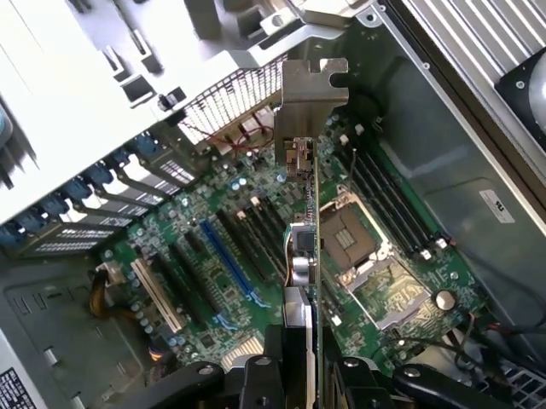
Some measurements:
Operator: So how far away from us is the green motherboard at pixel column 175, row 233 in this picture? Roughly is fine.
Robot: 37 centimetres
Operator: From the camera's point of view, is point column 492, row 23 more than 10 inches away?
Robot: yes
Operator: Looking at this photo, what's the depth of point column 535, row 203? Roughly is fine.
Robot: 21 centimetres
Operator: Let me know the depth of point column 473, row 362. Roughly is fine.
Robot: 35 centimetres
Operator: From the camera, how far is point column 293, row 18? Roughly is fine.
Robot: 24 centimetres
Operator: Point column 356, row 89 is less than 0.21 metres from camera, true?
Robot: no
